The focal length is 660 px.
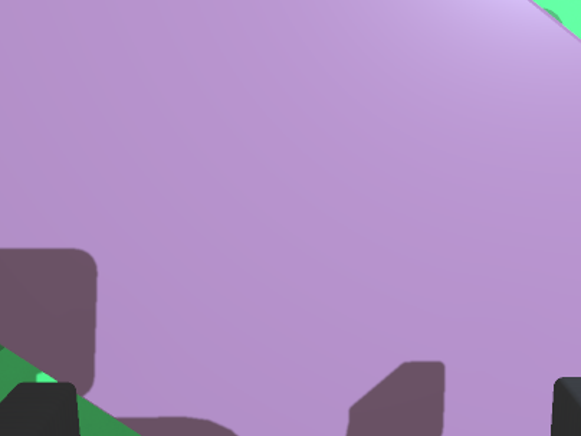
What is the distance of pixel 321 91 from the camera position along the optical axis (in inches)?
5.02

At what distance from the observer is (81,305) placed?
13.8 centimetres

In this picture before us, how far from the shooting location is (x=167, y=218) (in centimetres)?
13.4

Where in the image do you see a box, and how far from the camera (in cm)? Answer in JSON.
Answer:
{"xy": [291, 186], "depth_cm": 13.2}

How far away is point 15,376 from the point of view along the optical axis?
248mm

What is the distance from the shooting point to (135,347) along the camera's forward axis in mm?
140
